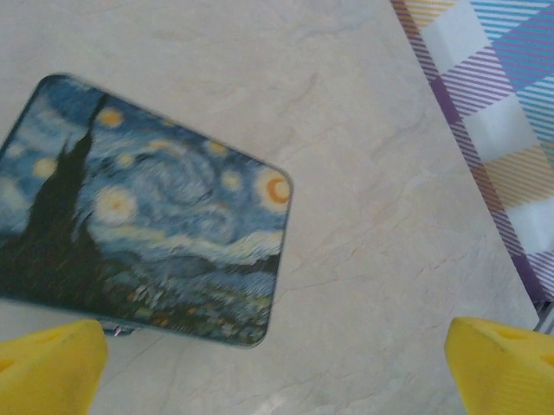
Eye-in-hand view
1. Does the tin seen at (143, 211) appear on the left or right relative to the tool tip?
left
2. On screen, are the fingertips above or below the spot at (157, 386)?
above
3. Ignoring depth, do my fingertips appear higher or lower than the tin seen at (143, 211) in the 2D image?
lower
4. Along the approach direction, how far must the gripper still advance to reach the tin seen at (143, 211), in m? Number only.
0.113
